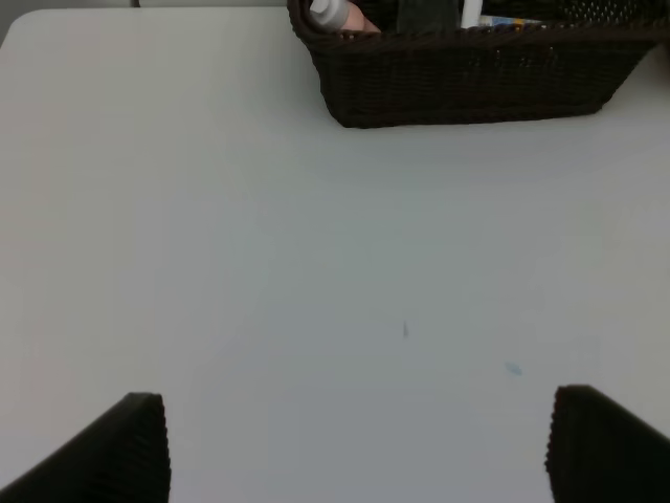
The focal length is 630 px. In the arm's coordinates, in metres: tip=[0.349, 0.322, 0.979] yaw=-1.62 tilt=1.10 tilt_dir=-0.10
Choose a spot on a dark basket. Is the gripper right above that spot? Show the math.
Dark basket: pixel (559, 67)
Where the gripper would land: below the picture
Gap right in the picture ≈ 0.168 m
Gap up in the picture ≈ 0.336 m
Picture right, in the arm's axes = (cos(yaw), sin(yaw)) = (cos(-1.62), sin(-1.62)) = (-0.049, -0.999)
Picture up, in the arm's axes = (-sin(yaw), cos(yaw)) = (0.999, -0.049)
Move = gap right × picture right + gap up × picture up = 0.168 × (-0.049, -0.999) + 0.336 × (0.999, -0.049) = (0.327, -0.184) m
Goal = tip + move = (0.349, 0.322) + (0.327, -0.184) = (0.676, 0.138) m
Length of the move = √(0.327² + (-0.184)²) = 0.375 m
Lined up (within 0.02 m)? 0.375 ≥ 0.02, so no
